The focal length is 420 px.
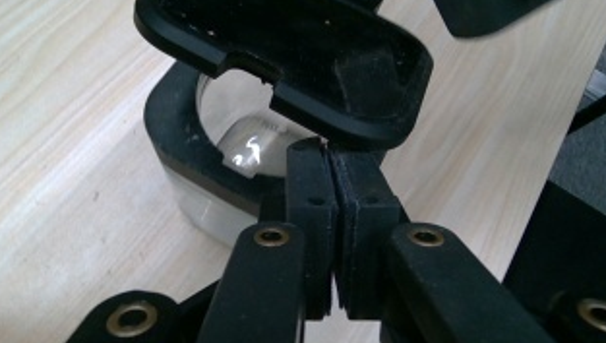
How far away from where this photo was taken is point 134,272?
187 millimetres

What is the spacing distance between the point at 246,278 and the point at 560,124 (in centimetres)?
25.5

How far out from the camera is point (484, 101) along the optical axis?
0.252 metres

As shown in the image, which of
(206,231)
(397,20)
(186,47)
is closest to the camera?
(186,47)

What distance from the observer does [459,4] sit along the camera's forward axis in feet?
0.369

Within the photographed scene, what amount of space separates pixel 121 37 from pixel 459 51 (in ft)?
0.668

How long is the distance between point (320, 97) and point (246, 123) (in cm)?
3.7

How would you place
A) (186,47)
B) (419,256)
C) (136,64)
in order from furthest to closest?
1. (136,64)
2. (186,47)
3. (419,256)

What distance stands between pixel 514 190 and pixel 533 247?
3.75 inches

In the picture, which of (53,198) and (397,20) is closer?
(53,198)

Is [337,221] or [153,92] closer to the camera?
[337,221]

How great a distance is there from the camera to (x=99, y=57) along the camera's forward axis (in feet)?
0.750

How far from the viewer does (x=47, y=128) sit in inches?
8.20

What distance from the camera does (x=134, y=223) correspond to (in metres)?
0.196

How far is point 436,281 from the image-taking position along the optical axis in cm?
6.1

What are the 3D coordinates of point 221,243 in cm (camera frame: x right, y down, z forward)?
(-3.8, 3.4, 19.8)

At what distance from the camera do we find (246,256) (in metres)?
0.068

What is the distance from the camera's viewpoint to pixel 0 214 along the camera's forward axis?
18.9cm

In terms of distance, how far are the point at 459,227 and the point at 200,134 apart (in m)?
0.150

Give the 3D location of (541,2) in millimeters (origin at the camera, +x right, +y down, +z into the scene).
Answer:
(60, -43, 107)

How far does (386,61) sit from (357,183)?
60 millimetres

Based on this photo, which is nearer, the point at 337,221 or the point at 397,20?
the point at 337,221

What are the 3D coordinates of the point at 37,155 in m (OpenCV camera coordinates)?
(-0.129, -0.008, 0.202)
